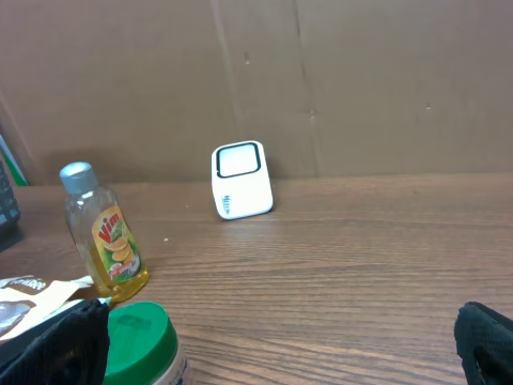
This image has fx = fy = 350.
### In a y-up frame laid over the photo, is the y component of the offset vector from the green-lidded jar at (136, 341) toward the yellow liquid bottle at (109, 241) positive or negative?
positive

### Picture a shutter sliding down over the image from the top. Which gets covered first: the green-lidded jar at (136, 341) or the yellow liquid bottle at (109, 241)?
the yellow liquid bottle

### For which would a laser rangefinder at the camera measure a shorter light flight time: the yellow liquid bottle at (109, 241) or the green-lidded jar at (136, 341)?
the green-lidded jar

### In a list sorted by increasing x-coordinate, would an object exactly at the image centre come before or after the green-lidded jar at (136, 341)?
after

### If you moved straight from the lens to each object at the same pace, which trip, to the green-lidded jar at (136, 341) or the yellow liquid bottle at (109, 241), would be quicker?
the green-lidded jar

